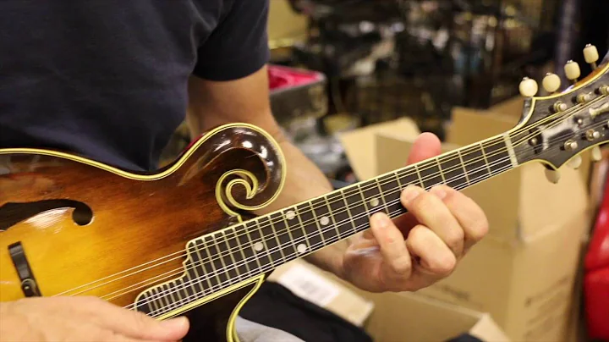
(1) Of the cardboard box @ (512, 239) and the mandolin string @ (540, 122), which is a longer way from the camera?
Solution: cardboard box
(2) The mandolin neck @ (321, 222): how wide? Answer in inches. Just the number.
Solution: 1.3
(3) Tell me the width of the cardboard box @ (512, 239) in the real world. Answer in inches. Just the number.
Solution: 11.7
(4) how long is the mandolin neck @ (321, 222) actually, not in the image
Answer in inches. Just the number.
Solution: 11.4
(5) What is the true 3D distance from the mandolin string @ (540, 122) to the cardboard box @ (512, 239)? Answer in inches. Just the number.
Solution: 11.2
